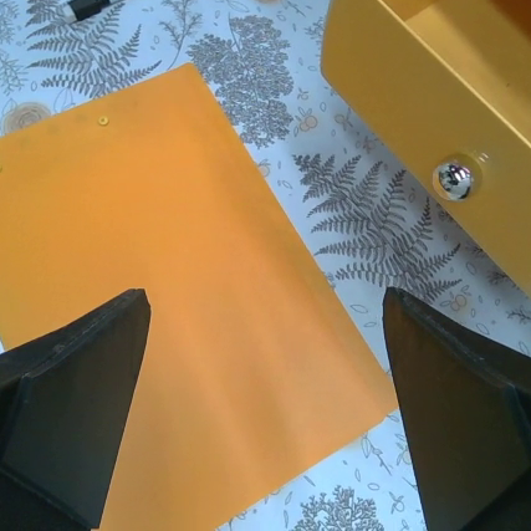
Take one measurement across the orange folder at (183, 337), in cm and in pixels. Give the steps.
Physical size ≈ 31.2 cm
Opposite edges: (63, 114), (267, 493)
Apparent size = sqrt((267 - 63)^2 + (493 - 114)^2) = 430 px
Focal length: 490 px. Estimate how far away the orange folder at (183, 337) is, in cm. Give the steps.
Depth = focal length * physical size / apparent size = 490 * 31.2 / 430 = 35.6 cm
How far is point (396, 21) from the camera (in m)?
0.220
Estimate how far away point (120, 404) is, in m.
0.120
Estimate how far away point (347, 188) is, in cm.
38.2
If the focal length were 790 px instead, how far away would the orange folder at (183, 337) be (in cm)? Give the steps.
Depth = focal length * physical size / apparent size = 790 * 31.2 / 430 = 57.3 cm
